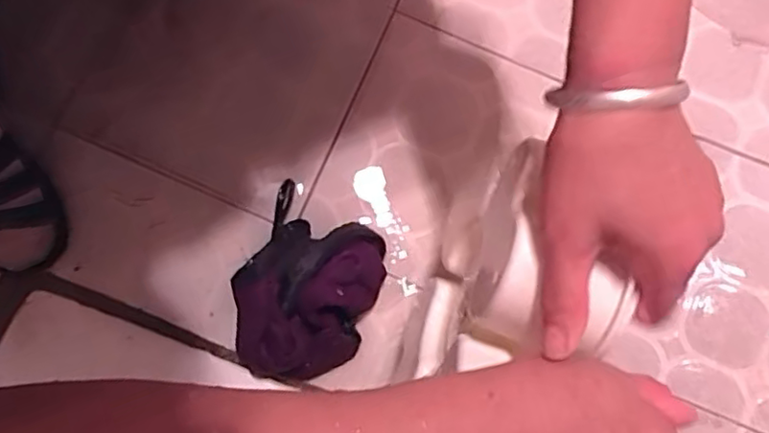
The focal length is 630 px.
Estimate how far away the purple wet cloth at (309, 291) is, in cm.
54.6
